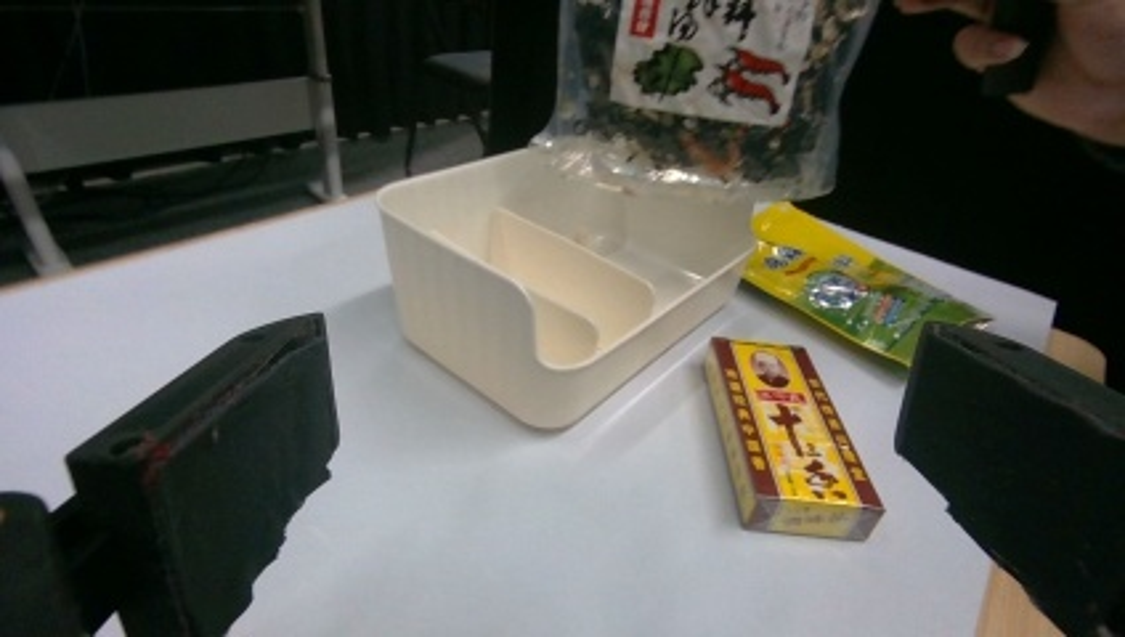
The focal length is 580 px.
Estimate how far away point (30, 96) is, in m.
1.44
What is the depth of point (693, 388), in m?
0.34
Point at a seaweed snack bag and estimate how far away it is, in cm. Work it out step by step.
Pixel: (701, 80)
Opposite edges: (558, 100), (837, 100)
Size in the image = 837 − 558 = 279 px
True size ≈ 15.2 cm
Distance from the camera = focal length × true size ÷ size in the image = 580 × 15.2 ÷ 279 = 31.6 cm
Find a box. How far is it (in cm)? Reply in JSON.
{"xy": [807, 495], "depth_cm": 25.3}
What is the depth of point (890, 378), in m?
0.37
